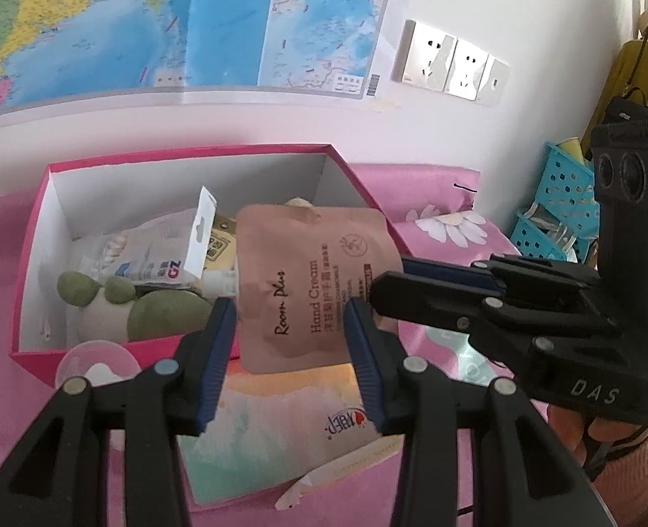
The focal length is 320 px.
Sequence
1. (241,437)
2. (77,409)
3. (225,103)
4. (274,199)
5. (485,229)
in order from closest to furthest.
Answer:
(77,409)
(241,437)
(225,103)
(274,199)
(485,229)

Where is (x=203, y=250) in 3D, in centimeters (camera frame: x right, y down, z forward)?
(-8.7, -0.9, 21.7)

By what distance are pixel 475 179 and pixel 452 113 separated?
0.566ft

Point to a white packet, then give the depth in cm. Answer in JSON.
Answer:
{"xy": [147, 255], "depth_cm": 21.4}

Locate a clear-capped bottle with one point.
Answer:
(97,362)

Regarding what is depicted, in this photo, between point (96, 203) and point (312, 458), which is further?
point (96, 203)

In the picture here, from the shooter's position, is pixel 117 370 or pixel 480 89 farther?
pixel 480 89

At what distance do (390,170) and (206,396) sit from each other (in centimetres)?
41.5

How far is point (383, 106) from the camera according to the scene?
0.363 metres

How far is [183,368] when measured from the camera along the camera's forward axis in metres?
0.077

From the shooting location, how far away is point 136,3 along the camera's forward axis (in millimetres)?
161

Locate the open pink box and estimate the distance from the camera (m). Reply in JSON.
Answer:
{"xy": [45, 264], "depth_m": 0.171}

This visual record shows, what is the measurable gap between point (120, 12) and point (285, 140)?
9.12 inches

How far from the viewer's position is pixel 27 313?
0.130 m

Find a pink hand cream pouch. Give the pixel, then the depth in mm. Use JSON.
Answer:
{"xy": [301, 284], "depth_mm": 129}

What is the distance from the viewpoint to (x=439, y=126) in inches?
16.96

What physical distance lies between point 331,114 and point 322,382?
29.1 cm

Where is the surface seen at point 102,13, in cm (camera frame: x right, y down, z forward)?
(-18.2, -20.8, 15.0)

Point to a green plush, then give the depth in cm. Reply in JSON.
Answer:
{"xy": [117, 296], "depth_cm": 18.0}

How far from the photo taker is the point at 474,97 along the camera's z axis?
415 millimetres

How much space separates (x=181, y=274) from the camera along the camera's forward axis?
7.80 inches

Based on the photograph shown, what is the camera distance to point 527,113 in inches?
20.26
